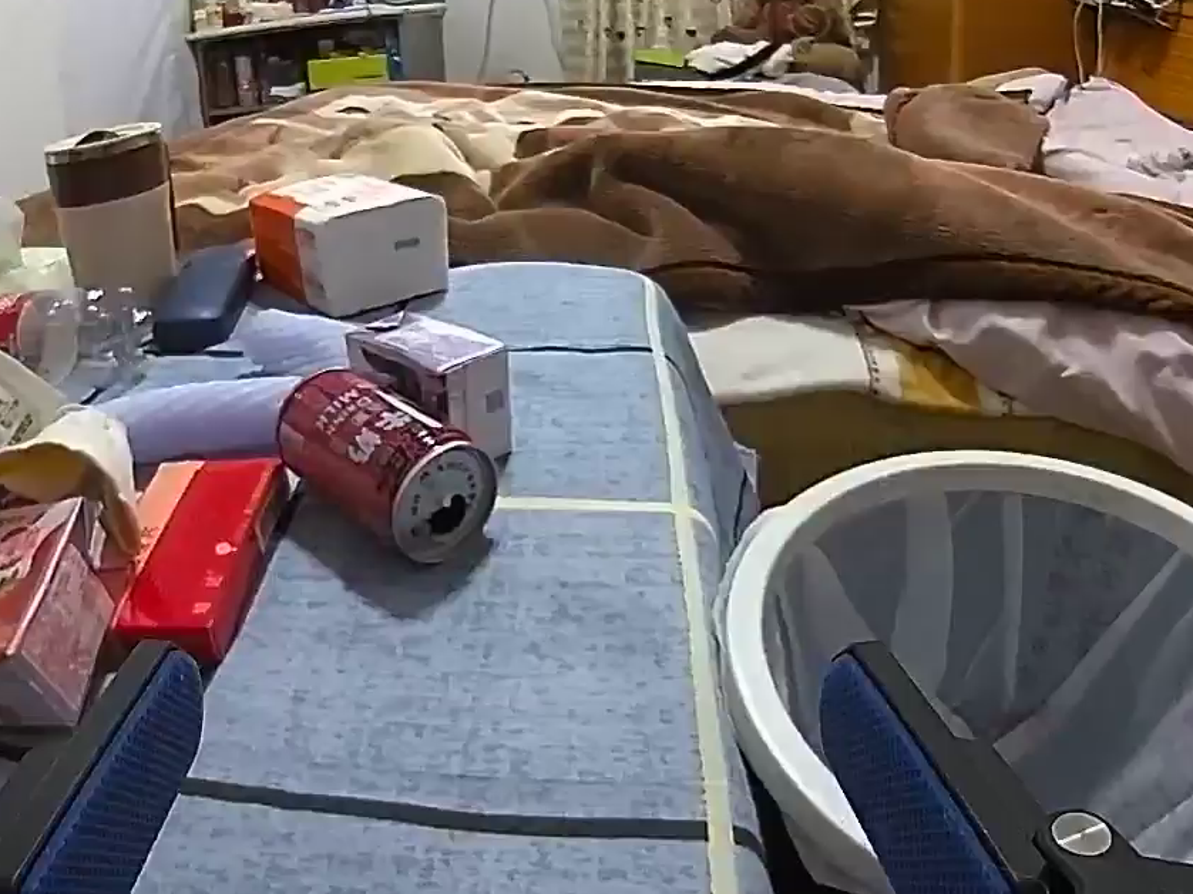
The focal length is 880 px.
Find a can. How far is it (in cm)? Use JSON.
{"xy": [399, 471], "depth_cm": 30.0}
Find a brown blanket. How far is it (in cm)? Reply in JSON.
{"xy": [755, 201], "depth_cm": 78.0}
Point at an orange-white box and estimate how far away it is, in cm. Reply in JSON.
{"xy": [345, 239], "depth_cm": 52.9}
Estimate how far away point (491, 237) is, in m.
0.79
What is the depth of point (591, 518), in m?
0.34
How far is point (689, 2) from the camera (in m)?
2.49
